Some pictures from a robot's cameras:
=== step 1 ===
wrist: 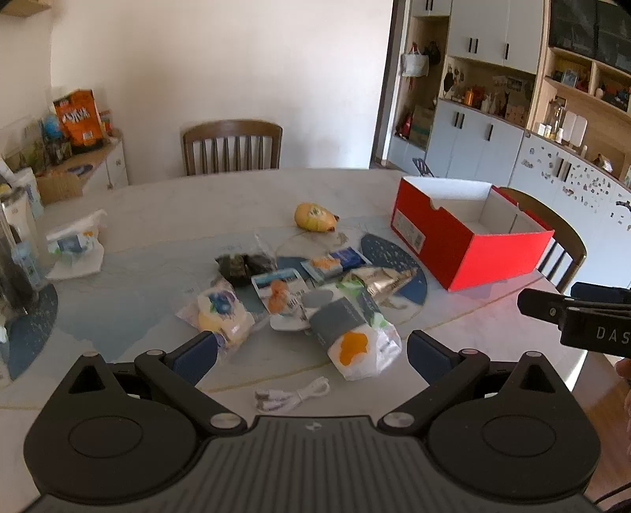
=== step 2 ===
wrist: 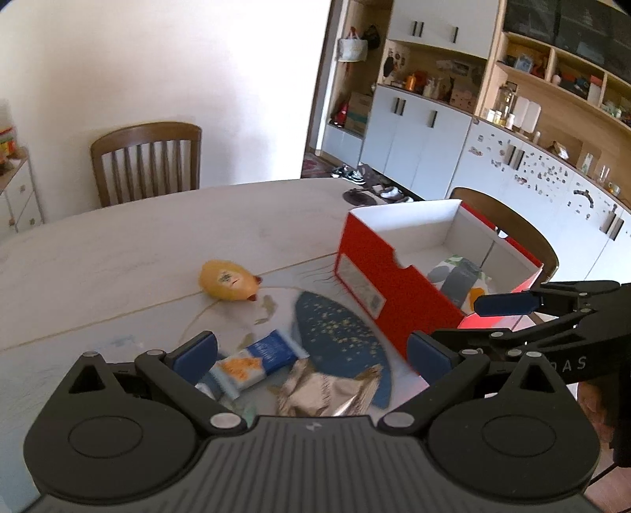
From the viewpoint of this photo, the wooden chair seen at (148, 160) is 101.8 centimetres away.
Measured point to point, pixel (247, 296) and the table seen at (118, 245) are 26.1 centimetres apart.
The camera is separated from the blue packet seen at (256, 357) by 30.2 centimetres.
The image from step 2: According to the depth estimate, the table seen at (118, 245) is 42.2 centimetres from the camera.
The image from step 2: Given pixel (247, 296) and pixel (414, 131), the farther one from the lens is pixel (414, 131).
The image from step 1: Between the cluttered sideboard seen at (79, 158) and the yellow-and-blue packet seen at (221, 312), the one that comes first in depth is the yellow-and-blue packet.
